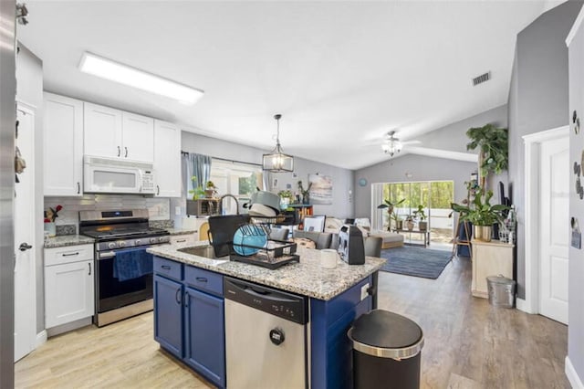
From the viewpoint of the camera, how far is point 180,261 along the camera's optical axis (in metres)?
2.05

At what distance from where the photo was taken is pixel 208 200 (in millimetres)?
4145

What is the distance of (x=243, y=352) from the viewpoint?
5.40 ft

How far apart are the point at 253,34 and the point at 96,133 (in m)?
2.20

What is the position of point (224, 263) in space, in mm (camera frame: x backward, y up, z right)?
(-1851, -473, -460)

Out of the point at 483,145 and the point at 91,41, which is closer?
the point at 91,41

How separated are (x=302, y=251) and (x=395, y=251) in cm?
522

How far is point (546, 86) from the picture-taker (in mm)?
3111

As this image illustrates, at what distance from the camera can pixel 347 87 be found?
367cm

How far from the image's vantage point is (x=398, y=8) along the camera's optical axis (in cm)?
238

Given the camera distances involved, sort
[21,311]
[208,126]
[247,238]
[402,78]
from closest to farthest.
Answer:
[247,238] < [21,311] < [402,78] < [208,126]

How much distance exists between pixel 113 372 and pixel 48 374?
483 mm

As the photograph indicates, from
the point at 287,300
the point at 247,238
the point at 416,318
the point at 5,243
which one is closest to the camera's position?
the point at 5,243

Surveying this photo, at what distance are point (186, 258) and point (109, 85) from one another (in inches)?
86.3

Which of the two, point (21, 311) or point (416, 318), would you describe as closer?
point (21, 311)

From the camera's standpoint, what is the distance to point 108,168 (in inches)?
125

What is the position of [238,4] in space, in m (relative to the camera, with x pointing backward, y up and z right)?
(-2.04, 1.44, -0.40)

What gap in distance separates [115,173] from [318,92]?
2.78 metres

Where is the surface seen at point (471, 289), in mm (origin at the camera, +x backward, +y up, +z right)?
(-3908, -1382, 2599)

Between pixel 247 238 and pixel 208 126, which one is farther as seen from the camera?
pixel 208 126

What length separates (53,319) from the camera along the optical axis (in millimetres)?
2625

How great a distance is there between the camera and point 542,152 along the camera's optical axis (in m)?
3.16

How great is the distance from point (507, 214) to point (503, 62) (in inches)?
86.8
